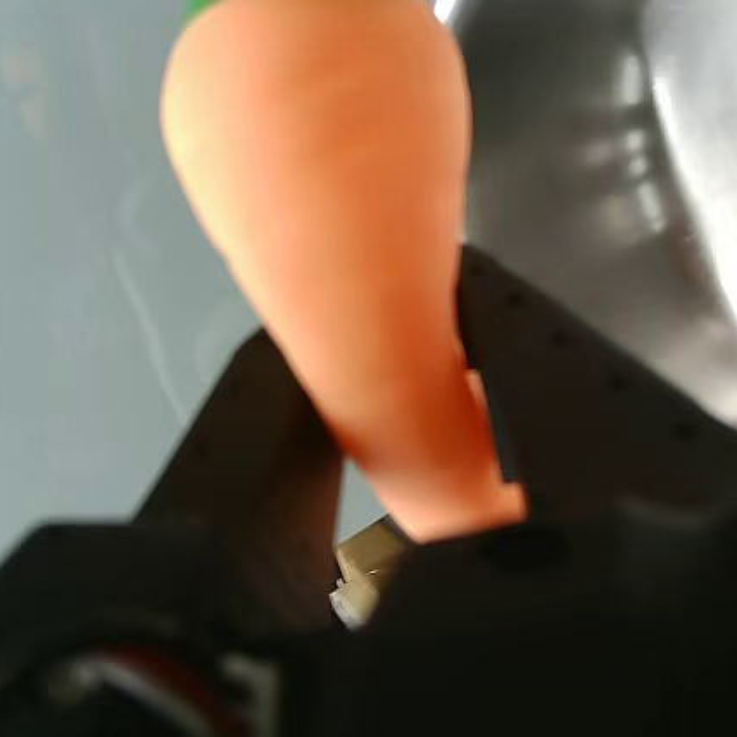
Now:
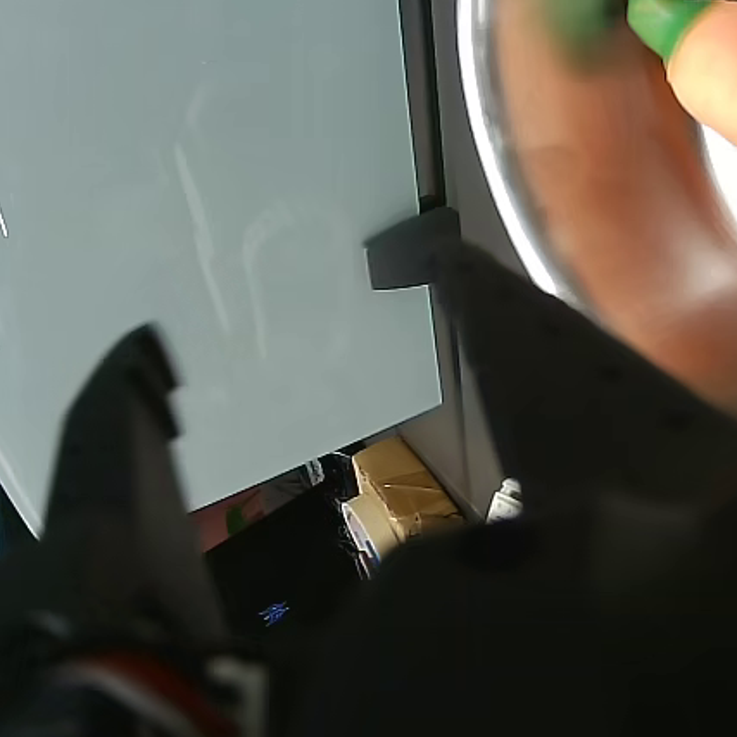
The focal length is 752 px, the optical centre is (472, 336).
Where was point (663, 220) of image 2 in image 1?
[647, 326]
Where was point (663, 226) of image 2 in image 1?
[648, 334]
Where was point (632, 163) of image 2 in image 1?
[609, 271]
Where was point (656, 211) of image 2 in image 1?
[639, 318]
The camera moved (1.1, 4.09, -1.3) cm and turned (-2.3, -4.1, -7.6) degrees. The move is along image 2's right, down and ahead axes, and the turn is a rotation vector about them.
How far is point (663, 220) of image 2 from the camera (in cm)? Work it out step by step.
Same point in image 1: (647, 326)
Lens distortion: too large to triangulate
Depth by eye ≈ 28.3 cm
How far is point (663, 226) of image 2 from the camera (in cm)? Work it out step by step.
Same point in image 1: (648, 334)
Lens distortion: too large to triangulate
Depth by eye ≈ 28.3 cm
